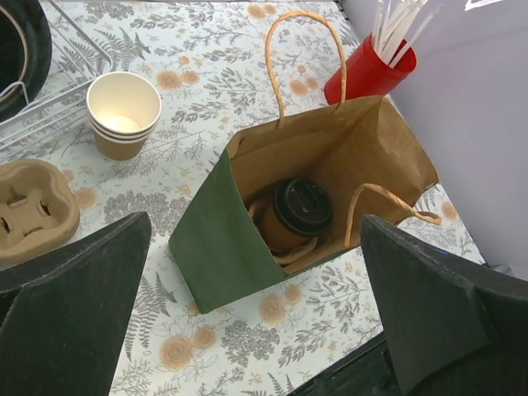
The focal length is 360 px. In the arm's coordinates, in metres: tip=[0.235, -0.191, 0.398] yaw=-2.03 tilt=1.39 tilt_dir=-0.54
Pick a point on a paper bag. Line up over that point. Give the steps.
Paper bag: pixel (354, 147)
Going straight down, the gripper lands at: (136, 322)
Gap right in the image ~ 0.203 m
Gap up in the image ~ 0.191 m
Image right, in the arm's axes = (cos(yaw), sin(yaw)) = (cos(-2.03), sin(-2.03)) = (-0.443, -0.896)
Image up, in the arm's axes = (-sin(yaw), cos(yaw)) = (0.896, -0.443)
Move = gap right * image right + gap up * image up = 0.203 * (-0.443, -0.896) + 0.191 * (0.896, -0.443) = (0.081, -0.267) m
Goal = tip + move = (0.235, -0.191) + (0.081, -0.267) = (0.316, -0.458) m
Length of the move = sqrt(0.081**2 + (-0.267)**2) = 0.279 m
Lined up already (within 0.02 m)? 0.279 >= 0.02, so no
